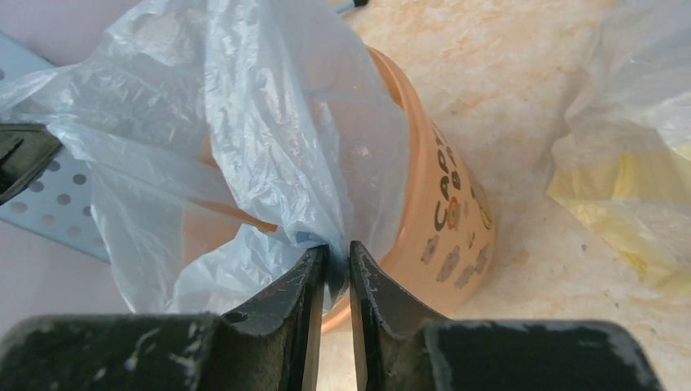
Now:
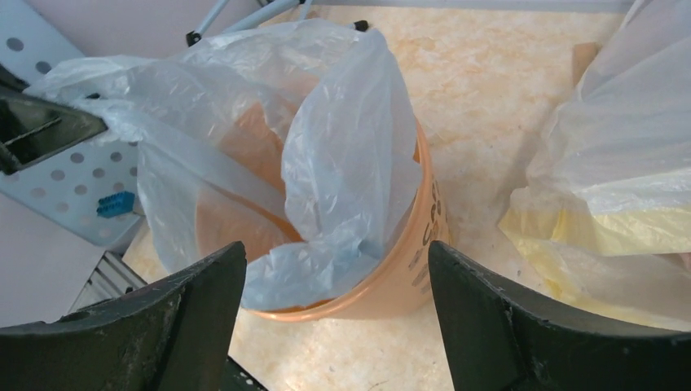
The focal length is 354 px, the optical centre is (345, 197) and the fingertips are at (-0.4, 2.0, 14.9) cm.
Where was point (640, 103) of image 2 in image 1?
out of view
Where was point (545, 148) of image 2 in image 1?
[588, 77]
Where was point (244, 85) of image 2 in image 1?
[191, 76]
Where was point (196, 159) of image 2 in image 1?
[149, 168]
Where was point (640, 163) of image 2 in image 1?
out of view
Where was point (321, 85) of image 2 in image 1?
[215, 31]
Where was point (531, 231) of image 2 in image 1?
[587, 192]
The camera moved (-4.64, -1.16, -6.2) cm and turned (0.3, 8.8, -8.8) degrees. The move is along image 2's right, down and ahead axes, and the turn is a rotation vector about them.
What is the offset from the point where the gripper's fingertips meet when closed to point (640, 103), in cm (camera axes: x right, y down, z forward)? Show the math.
Match in image 1: out of view, so can't triangulate
Depth ~ 22.6 cm
Right of the camera ~ 19.1 cm
Down from the camera ~ -6.2 cm
Offset = (right, down, depth) - fingertips = (19.1, -6.2, 22.6) - (-0.4, 2.0, 14.9) = (19.5, -8.2, 7.7) cm
Would closing now pinch that exact spot? no
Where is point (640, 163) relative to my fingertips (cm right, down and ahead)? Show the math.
Match in image 1: out of view, so can't triangulate
Depth ~ 19.9 cm
Right of the camera ~ 16.9 cm
Down from the camera ~ -2.0 cm
Offset = (right, down, depth) - fingertips = (16.9, -2.0, 19.9) - (-0.4, 2.0, 14.9) = (17.3, -4.0, 5.0) cm
Would closing now pinch that exact spot? no
